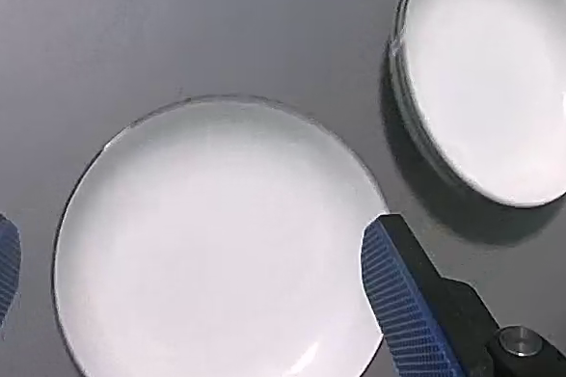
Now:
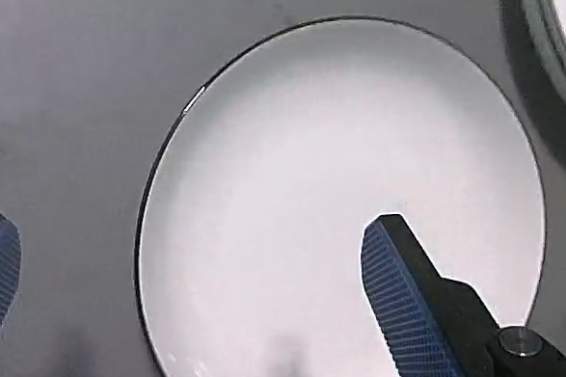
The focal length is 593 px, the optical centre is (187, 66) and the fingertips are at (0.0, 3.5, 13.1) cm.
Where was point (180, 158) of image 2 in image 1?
[85, 204]
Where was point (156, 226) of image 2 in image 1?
[64, 252]
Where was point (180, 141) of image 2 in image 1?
[85, 191]
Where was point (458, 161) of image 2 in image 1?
[318, 216]
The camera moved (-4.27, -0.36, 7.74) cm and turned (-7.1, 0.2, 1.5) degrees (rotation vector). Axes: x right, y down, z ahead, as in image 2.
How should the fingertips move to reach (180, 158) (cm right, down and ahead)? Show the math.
In image 1: (85, 204)
Lens distortion: small
With the camera's turn undone = (85, 204) rotated by (7.1, -0.2, -1.5) degrees = (88, 131)
Disparity in x = 88 - 180 = -92 px
Pixels from centre = 88 - 187 = -99 px
Depth = (focal length * move right - pixels from centre * move ahead) / disparity = (593 * (-4.27) - (-99) * 7.74) / (-92) = (-2532.11 - (-766.26)) / (-92) = -1765.85 / (-92) = 19.2 cm
Right of the camera = (x - centre x) * depth / focal length = (180 - 187) * 19.2 / 593 = -0.2 cm
Down from the camera = (y - centre y) * depth / focal length = (158 - 66) * 19.2 / 593 = 3.0 cm
From the fingertips = (right, down, depth) - fingertips = (-0.2, 3.0, 19.2) - (0.0, 3.5, 13.1) = (-0.2, -0.5, 6.1) cm
Would closing now pinch that exact spot? no
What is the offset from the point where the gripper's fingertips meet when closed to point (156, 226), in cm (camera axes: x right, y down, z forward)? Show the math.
In image 1: (64, 252)
Lens distortion: too large to triangulate
Estimated depth ≈ 18.6 cm
Right of the camera ≈ -1.0 cm
Down from the camera ≈ 5.2 cm
From the fingertips = (right, down, depth) - fingertips = (-1.0, 5.2, 18.6) - (0.0, 3.5, 13.1) = (-1.0, 1.7, 5.5) cm
Would closing now pinch that exact spot? no
